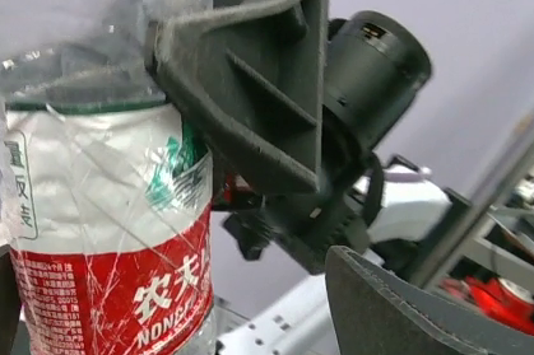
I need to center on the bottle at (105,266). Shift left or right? left
